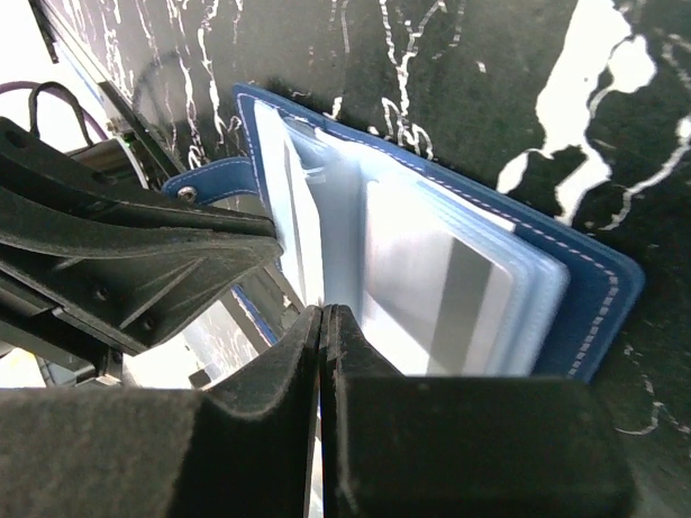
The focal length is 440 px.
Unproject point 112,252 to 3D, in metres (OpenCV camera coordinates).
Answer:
(-0.089, -0.003, 0.169)

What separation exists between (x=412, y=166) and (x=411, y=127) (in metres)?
0.01

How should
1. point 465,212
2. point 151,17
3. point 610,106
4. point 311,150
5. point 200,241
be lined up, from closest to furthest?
point 610,106 → point 465,212 → point 311,150 → point 200,241 → point 151,17

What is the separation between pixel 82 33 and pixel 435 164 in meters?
0.43

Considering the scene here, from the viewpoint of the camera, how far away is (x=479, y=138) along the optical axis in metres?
0.11

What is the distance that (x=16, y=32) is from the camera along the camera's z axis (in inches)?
20.74

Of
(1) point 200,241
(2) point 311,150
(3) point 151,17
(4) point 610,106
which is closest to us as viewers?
(4) point 610,106

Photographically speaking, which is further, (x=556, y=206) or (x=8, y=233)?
(x=8, y=233)

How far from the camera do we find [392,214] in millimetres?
127

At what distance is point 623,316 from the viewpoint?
0.302 feet

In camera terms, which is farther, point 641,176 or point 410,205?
point 410,205

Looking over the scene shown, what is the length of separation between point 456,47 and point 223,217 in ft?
0.43

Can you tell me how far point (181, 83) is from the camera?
0.25 m

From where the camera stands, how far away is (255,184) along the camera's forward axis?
215mm

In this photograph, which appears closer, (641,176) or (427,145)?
(641,176)

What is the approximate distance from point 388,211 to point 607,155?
0.06 m

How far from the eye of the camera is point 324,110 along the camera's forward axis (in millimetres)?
153

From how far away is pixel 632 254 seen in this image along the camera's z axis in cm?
8.9

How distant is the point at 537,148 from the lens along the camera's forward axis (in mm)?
96

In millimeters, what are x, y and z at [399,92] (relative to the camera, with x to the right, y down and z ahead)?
(15, -46, 121)

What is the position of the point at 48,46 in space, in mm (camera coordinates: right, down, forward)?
(-375, -268, 556)

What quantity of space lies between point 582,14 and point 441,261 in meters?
0.06
